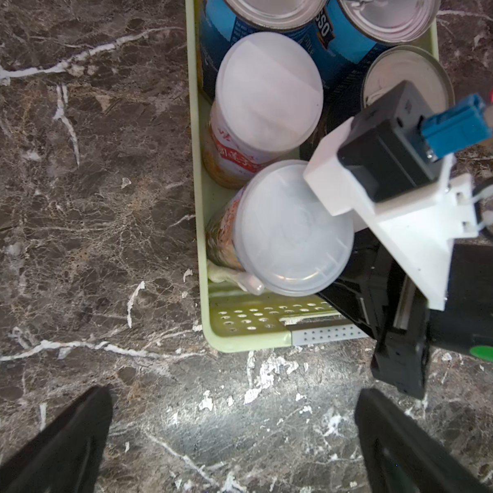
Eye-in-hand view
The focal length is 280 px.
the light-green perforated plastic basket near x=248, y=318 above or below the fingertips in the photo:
above
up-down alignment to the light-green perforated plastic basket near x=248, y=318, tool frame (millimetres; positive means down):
70
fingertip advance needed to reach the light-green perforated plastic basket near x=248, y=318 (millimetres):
122
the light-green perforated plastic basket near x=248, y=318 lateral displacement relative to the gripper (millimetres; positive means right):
14
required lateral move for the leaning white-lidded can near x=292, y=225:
right
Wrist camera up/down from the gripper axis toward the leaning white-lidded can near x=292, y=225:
up
